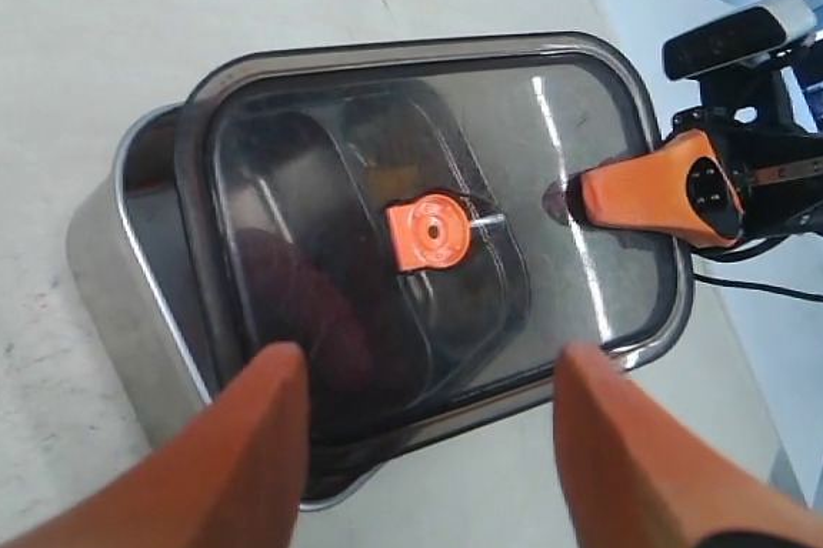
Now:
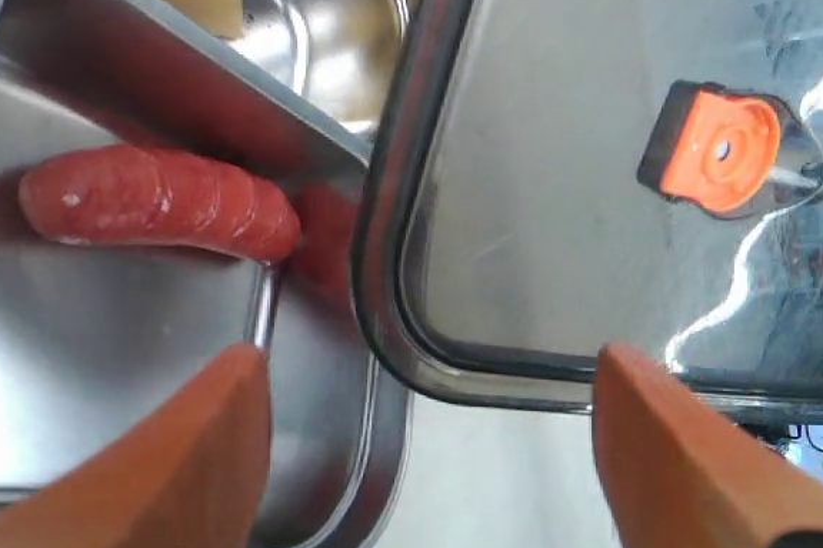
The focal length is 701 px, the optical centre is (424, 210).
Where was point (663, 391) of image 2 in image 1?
on the gripper
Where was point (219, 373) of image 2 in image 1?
on the gripper
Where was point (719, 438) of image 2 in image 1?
on the gripper
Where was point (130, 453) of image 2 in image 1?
on the gripper
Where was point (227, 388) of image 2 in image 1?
on the gripper
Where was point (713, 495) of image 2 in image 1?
on the gripper
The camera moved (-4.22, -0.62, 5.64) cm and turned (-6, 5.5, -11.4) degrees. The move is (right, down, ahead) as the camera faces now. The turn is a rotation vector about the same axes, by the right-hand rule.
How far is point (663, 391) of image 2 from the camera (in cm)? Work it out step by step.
Same point in image 1: it moves with the camera, so can't triangulate
Estimated depth ≈ 9.7 cm
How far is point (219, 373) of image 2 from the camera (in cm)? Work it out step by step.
Same point in image 1: it moves with the camera, so can't triangulate
Estimated depth ≈ 10.2 cm
